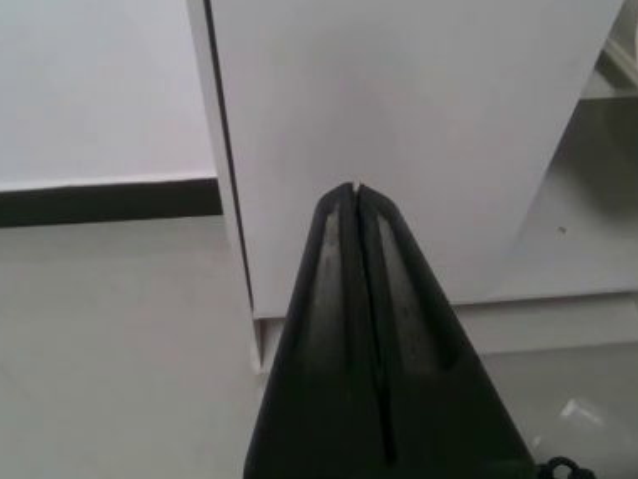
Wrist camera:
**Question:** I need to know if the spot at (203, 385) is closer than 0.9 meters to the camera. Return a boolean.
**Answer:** true

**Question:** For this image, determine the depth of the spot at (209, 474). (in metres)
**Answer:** 0.491

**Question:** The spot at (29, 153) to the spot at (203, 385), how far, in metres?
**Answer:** 0.301

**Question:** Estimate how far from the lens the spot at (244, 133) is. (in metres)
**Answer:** 0.298

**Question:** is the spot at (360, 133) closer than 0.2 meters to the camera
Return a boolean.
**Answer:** false

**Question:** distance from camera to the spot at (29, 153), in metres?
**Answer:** 0.561

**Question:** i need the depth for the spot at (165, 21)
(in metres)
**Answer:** 0.472

